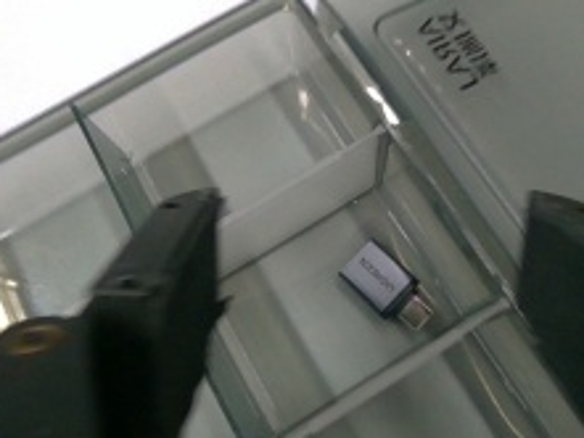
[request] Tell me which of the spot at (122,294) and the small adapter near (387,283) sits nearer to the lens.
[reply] It looks like the spot at (122,294) is nearer.
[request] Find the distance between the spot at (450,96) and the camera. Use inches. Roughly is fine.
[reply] I'd estimate 6 in.
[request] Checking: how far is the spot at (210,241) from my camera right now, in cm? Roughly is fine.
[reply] It's roughly 9 cm from the lens.
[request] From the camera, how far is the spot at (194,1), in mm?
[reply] Its depth is about 196 mm.
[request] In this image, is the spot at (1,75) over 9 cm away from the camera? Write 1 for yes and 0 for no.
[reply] 1
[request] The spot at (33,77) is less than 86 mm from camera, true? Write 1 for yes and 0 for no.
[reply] 0
